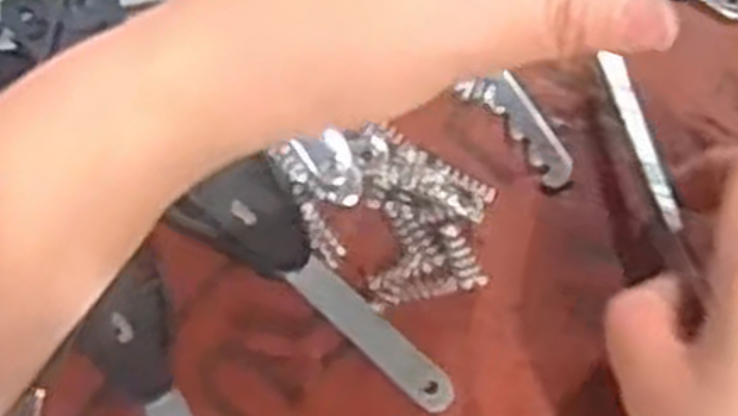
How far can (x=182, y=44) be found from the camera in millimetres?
279

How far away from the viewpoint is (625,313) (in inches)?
14.48

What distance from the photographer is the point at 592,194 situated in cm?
41.0

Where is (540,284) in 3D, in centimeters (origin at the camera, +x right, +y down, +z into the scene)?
(5.5, 2.4, 40.0)

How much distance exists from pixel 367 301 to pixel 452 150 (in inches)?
2.30

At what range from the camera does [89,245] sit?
0.293 meters

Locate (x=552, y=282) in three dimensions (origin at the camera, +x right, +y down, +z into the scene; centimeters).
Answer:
(5.8, 2.4, 40.1)

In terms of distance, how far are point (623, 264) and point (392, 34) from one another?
0.156 m

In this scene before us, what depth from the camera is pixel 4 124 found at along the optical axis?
0.283 meters

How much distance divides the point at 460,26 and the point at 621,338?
124 millimetres

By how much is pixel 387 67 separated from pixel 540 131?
0.452 feet

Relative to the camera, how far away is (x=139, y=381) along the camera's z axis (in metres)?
0.390

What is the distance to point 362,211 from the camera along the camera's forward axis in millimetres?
406

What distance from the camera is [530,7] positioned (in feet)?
0.930

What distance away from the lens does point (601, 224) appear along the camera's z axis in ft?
1.337

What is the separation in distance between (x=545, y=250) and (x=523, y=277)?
0.45 inches

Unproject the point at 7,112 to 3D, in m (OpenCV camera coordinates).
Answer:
(-0.085, -0.022, 0.285)
